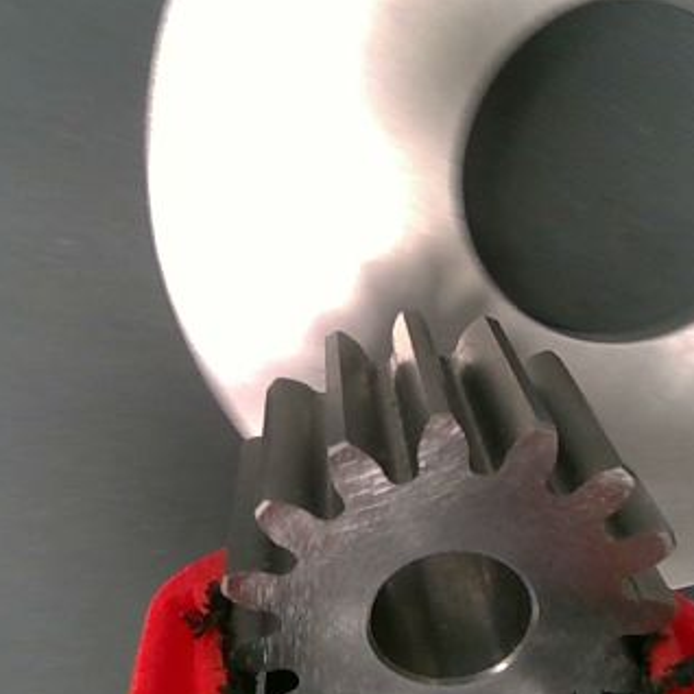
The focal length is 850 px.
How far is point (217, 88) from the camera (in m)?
0.114
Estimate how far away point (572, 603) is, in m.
0.078
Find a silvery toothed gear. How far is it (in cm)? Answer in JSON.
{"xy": [448, 544], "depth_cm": 7.5}
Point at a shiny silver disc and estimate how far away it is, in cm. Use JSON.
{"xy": [348, 14], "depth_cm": 11.2}
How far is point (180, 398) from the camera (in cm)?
13.2
